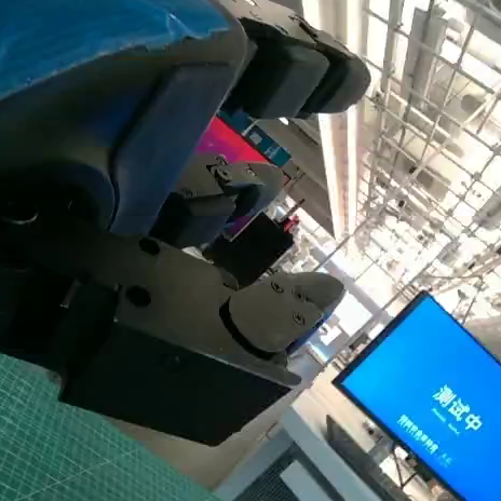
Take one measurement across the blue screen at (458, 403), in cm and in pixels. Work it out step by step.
Actual span ~ 31.6 cm
Edges: (411, 453), (498, 363)
Apparent span = sqrt((498 - 411)**2 + (453 - 363)**2) = 125 px
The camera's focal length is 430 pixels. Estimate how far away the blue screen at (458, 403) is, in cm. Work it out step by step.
Depth = focal length * actual span / apparent span = 430 * 31.6 / 125 = 108.7 cm
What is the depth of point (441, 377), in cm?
105.2
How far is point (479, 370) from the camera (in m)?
1.055
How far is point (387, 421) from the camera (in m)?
1.041
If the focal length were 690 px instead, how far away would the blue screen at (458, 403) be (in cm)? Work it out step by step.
Depth = focal length * actual span / apparent span = 690 * 31.6 / 125 = 174.4 cm
